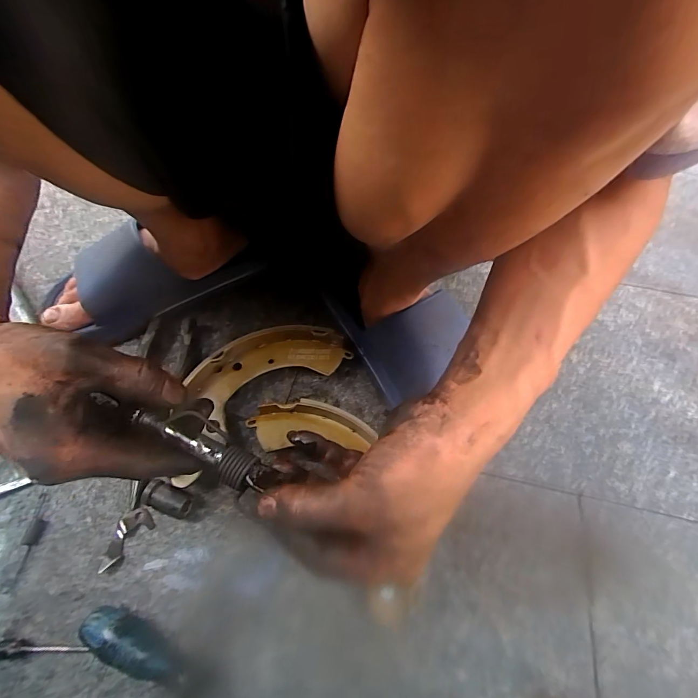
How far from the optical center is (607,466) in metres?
0.38

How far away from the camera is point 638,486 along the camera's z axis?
0.37 m

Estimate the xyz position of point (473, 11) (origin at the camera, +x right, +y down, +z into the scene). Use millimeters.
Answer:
(30, -81, 91)

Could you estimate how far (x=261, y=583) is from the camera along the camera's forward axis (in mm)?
325

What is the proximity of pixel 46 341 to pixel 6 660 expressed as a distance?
0.889ft

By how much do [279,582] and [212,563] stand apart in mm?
60

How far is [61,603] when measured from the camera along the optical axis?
0.994 ft

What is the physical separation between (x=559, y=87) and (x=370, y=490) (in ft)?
0.54

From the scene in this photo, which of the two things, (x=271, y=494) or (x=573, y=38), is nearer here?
(x=573, y=38)

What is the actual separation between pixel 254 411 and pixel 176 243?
0.19 meters

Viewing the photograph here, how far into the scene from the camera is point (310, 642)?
30.9cm

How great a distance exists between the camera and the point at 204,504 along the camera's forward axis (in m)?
0.35

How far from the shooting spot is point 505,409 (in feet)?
0.66

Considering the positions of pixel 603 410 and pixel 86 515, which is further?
pixel 603 410

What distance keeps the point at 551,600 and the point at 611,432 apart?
18.1 centimetres

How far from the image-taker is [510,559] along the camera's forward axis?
0.33m

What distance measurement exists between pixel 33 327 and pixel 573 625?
0.44 meters

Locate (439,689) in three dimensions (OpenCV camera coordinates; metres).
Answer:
(0.069, 0.257, 0.285)

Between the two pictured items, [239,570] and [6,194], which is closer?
[6,194]

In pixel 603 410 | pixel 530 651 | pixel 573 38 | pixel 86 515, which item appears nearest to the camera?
pixel 573 38

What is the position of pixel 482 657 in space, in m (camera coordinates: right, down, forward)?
(0.103, 0.239, 0.292)

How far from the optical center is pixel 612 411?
0.41 meters

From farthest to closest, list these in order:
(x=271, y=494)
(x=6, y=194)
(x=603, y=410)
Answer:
(x=603, y=410) → (x=6, y=194) → (x=271, y=494)
